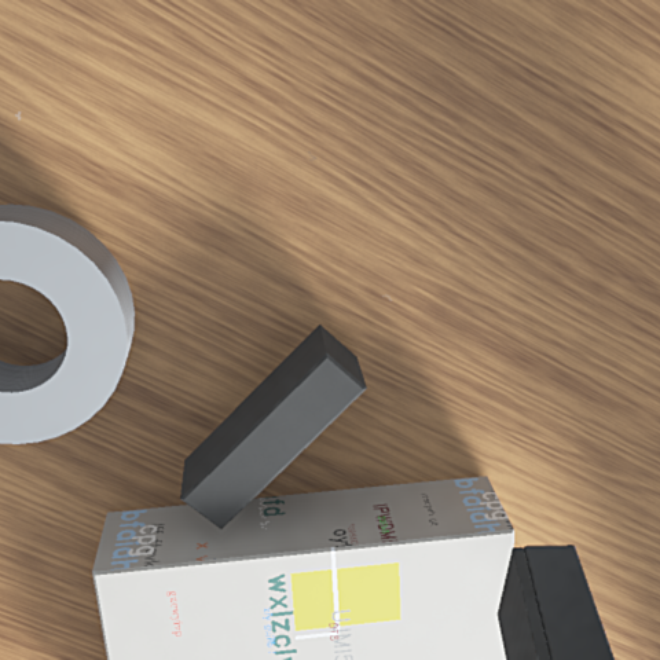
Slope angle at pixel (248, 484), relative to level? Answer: approx. 0 degrees
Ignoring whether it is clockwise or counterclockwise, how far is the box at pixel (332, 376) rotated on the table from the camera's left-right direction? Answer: approx. 46 degrees
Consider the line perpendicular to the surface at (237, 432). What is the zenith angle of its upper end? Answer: approx. 89 degrees
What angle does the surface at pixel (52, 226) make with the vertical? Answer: approx. 1 degree
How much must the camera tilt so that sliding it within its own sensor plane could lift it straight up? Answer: approx. 69 degrees
